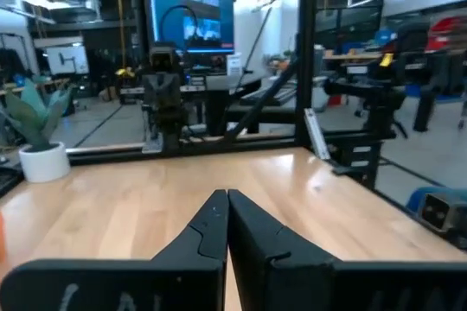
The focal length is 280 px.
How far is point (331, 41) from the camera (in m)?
5.669
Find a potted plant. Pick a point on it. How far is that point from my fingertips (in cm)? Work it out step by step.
Where the fingertips would meet: pixel (225, 207), depth ~ 11.0 cm
Potted plant: pixel (35, 115), depth ~ 62.8 cm
Ahead = object depth - fingertip depth = 62.8 - 11.0 = 51.8 cm
Right of the fingertips ~ -38.1 cm
Down from the fingertips ~ -11.7 cm
Distance = sqrt(ahead**2 + right**2 + down**2) = sqrt(51.8**2 + (-38.1)**2 + (-11.7)**2) = 65.4 cm
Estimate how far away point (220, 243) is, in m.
0.066
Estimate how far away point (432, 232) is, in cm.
39.6
